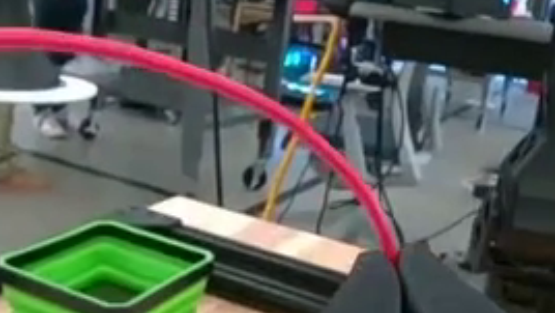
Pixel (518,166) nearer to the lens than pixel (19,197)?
yep

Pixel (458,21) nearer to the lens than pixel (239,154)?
yep

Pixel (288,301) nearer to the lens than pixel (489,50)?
yep

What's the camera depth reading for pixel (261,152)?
about 3.228 m

